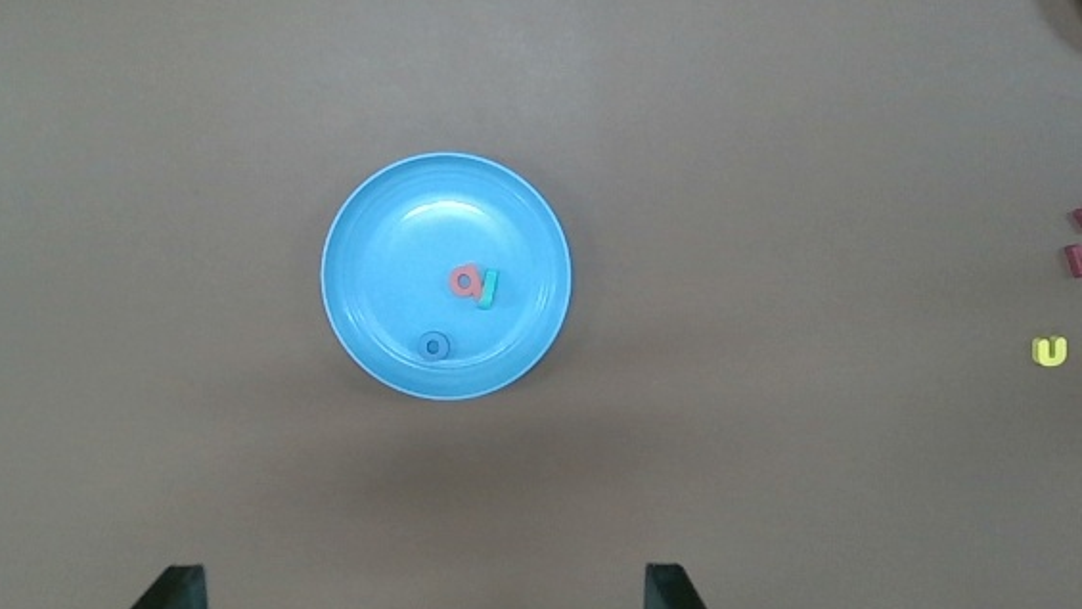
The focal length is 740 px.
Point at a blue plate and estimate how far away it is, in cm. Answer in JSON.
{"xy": [445, 270], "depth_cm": 60.6}
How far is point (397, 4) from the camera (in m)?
0.578
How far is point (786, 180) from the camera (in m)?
0.600
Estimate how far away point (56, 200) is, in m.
0.601
